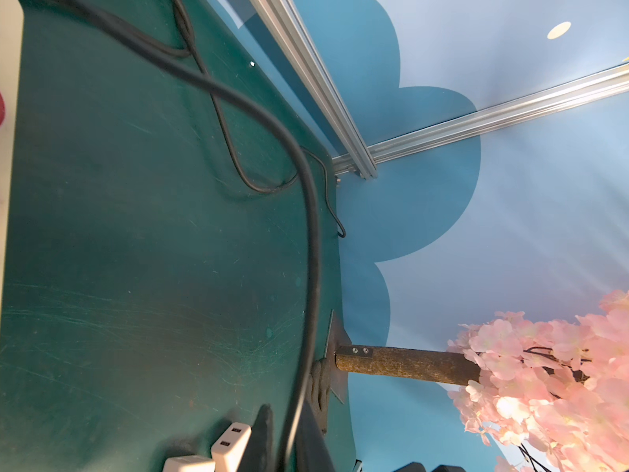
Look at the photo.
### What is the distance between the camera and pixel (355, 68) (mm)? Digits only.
468

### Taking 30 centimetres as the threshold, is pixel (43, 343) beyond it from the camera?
No.

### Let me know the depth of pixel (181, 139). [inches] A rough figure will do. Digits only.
10

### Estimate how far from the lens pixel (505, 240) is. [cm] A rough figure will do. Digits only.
59

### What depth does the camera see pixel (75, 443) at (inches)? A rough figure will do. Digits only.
6

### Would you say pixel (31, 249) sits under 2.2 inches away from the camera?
No.

